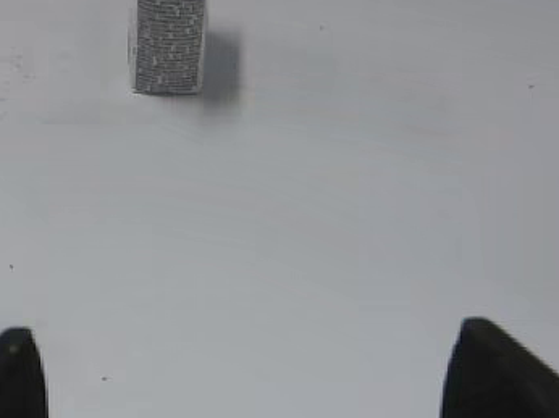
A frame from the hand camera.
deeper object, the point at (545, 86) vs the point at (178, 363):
the point at (545, 86)
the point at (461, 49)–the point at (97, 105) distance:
24.3 centimeters
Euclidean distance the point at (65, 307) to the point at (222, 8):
25.2 centimeters
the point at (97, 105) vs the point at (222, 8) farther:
the point at (222, 8)
